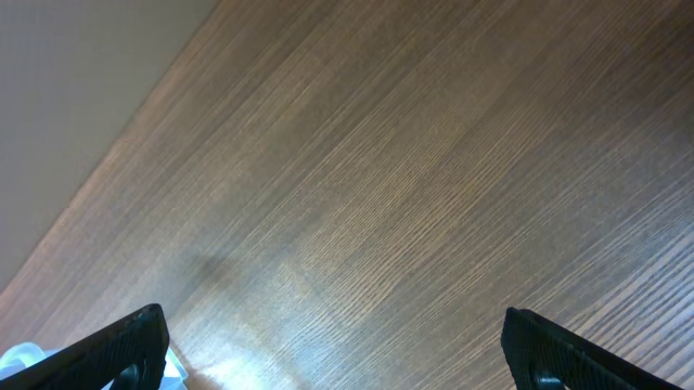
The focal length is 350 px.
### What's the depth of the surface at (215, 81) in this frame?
434 millimetres

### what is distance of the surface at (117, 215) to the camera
459 millimetres

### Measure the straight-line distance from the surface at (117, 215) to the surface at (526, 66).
505 millimetres

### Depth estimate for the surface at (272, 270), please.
374 millimetres

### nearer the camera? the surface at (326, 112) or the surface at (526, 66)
The surface at (526, 66)

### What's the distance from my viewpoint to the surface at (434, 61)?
347 millimetres

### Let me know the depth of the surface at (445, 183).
328 millimetres

